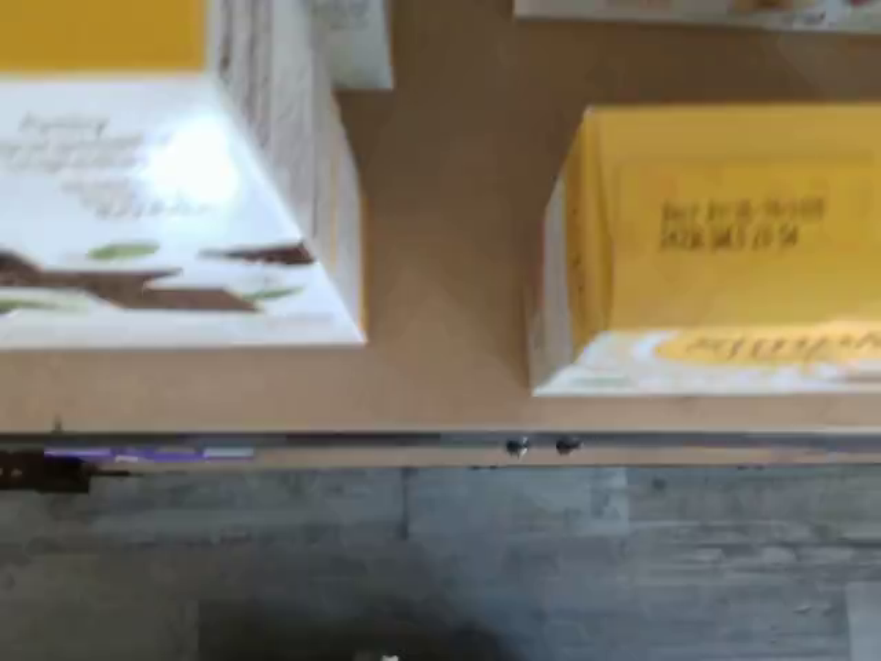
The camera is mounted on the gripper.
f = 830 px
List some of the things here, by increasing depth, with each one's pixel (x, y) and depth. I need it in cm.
- yellow and white box: [174, 172]; 12.6 cm
- yellow and white box: [722, 249]; 15.6 cm
- white box: [357, 37]; 26.7 cm

